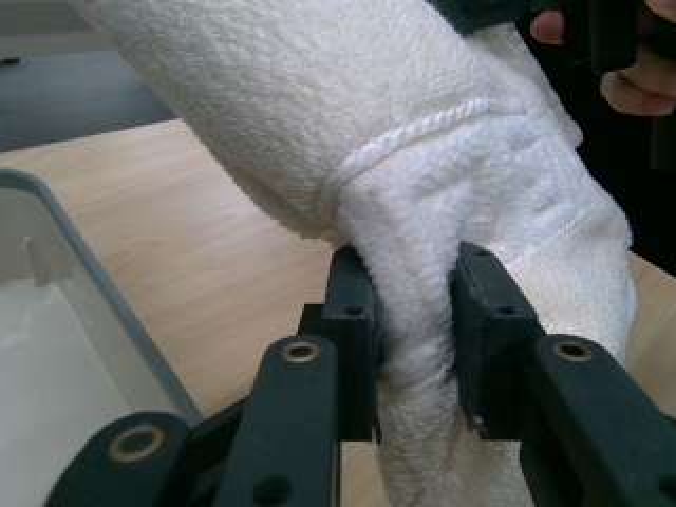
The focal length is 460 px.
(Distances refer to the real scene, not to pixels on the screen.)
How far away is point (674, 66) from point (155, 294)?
33.9 cm

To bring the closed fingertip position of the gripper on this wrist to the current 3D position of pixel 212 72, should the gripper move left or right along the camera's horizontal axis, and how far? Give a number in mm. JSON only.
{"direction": "left", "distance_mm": 42}

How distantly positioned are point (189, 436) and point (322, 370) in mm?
19

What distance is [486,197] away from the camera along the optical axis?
10.2 centimetres

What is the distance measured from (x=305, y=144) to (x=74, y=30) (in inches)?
58.97

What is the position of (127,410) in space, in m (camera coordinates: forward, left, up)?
(0.271, 0.121, -0.091)

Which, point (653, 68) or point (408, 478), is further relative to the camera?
point (653, 68)

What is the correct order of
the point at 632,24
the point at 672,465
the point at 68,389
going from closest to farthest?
the point at 672,465, the point at 632,24, the point at 68,389

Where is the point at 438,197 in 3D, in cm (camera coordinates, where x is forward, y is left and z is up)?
(9.3, -2.1, 1.1)

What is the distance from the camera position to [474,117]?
0.317ft

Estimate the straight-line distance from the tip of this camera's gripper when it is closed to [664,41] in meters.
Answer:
0.18

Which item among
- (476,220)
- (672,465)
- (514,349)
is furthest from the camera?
(476,220)

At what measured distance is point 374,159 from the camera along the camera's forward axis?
3.41 inches

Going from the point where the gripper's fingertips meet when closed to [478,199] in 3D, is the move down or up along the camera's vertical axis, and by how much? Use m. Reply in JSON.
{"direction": "up", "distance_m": 0.020}

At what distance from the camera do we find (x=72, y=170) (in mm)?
443

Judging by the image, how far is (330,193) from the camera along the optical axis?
3.50 inches

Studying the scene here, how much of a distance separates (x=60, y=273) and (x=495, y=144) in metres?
0.32

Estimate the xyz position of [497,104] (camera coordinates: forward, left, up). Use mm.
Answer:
(105, -37, 35)

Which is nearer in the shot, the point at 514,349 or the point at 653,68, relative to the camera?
the point at 514,349

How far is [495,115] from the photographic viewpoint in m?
0.10

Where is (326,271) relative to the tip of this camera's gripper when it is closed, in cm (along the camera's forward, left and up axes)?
(27.3, 2.5, -0.7)

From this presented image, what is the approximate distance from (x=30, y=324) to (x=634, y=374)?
43.3cm

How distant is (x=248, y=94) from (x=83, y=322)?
0.28 meters

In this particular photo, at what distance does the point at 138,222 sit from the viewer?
40.1 centimetres

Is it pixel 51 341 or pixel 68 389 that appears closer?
pixel 68 389

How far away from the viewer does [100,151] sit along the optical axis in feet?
1.55

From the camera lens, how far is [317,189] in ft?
0.29
